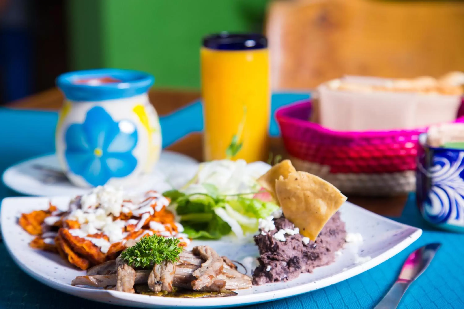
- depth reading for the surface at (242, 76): 31.4 inches
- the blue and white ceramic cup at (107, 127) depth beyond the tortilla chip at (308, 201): 5.7 inches
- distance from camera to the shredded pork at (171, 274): 20.5 inches
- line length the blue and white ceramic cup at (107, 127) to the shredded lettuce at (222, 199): 5.5 inches
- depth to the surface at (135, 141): 29.0 inches
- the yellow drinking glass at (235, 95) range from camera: 31.7 inches
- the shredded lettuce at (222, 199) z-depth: 26.3 inches
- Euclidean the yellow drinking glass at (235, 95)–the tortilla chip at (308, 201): 9.8 inches
